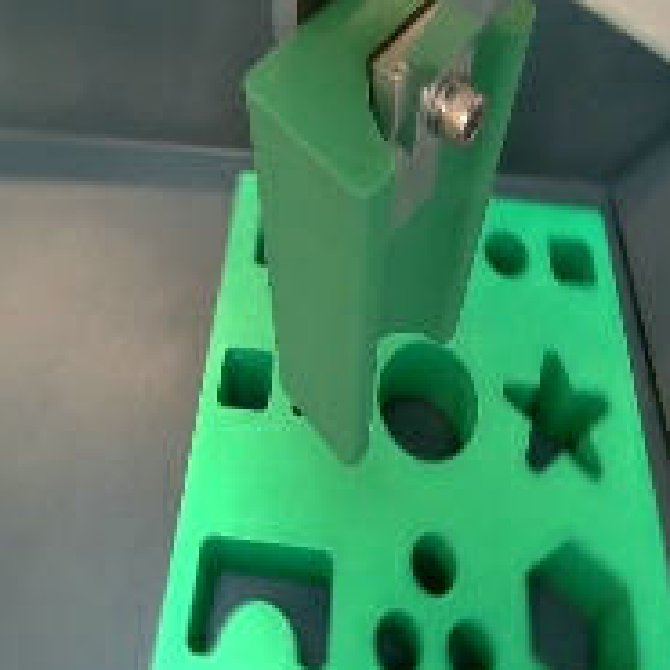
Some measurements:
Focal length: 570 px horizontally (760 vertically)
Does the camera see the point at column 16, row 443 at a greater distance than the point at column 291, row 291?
Yes.
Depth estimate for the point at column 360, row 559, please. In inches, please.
10.3 in.
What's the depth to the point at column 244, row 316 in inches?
12.3 in.
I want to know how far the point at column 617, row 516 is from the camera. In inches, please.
10.8 in.
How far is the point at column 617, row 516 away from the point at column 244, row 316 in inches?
7.9 in.
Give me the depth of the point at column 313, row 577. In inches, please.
11.5 in.
